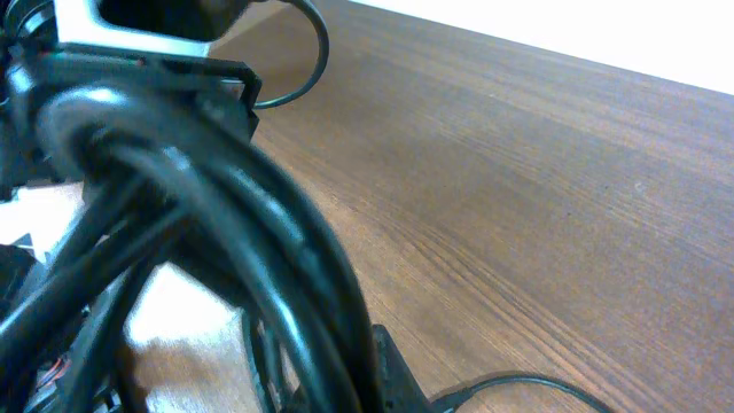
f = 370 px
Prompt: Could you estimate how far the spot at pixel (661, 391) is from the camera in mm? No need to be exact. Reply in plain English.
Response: It's about 291 millimeters away.

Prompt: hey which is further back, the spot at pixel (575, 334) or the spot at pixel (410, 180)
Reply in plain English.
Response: Farther: the spot at pixel (410, 180)

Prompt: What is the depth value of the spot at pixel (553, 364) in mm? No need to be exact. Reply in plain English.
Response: The depth is 320 millimeters.

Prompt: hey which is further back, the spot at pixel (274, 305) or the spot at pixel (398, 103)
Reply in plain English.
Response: That's the spot at pixel (398, 103).

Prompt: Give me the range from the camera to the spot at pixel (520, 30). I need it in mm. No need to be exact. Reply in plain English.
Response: Estimated at 619 millimeters.

